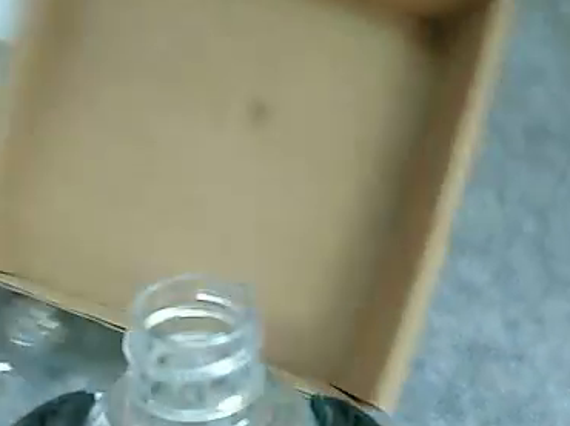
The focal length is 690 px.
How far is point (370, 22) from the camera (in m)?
0.271
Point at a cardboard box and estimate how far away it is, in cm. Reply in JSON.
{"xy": [242, 99], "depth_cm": 26.8}
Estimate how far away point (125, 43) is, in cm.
26.5
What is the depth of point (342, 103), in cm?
27.1
